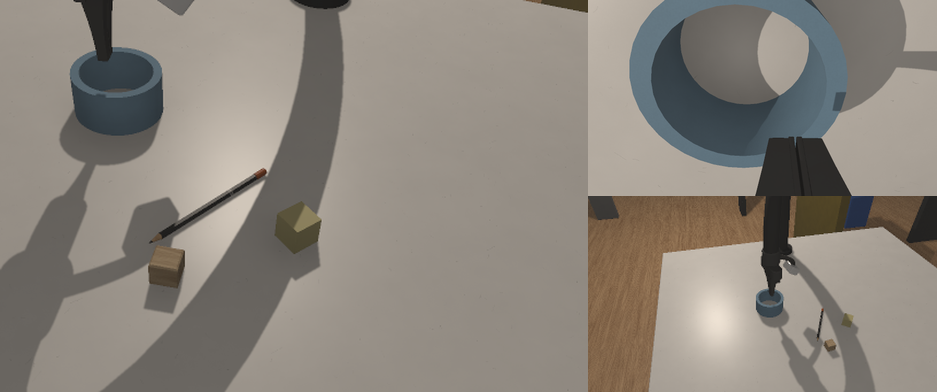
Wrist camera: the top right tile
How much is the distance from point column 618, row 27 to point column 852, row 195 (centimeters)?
approximately 22.0 centimeters
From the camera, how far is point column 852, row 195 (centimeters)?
approximately 22.8 centimeters
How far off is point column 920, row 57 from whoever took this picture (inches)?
approximately 6.2 inches
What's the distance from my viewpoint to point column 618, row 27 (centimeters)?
approximately 14.6 centimeters
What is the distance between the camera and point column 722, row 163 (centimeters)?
approximately 13.7 centimeters
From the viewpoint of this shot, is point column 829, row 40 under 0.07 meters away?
no
